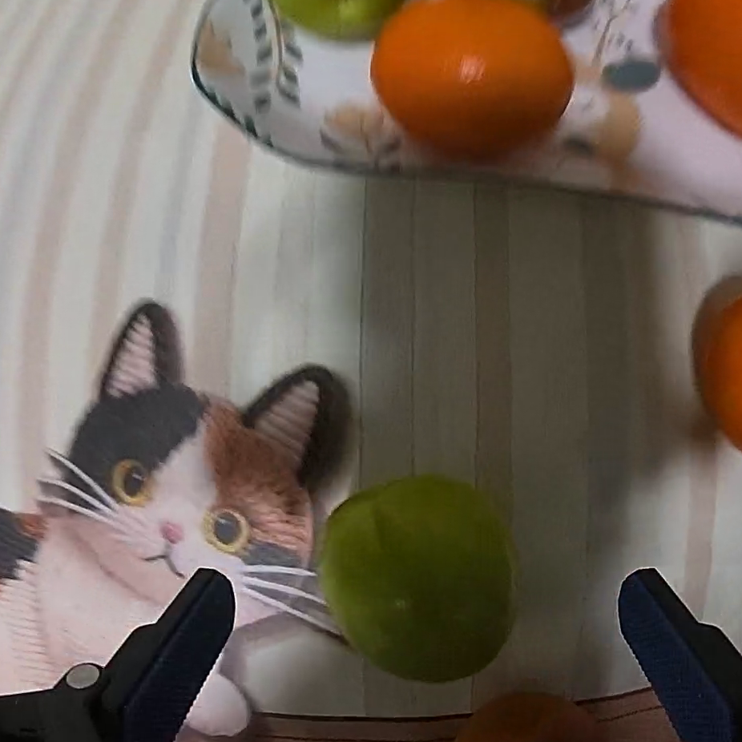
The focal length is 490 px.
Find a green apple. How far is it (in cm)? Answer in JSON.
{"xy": [418, 558], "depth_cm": 11.3}
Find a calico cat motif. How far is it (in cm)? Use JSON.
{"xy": [173, 481], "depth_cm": 15.2}
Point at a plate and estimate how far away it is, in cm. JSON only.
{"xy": [631, 135], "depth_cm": 15.7}
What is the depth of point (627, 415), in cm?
16.5
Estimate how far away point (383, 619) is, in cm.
11.3
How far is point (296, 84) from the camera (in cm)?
14.5
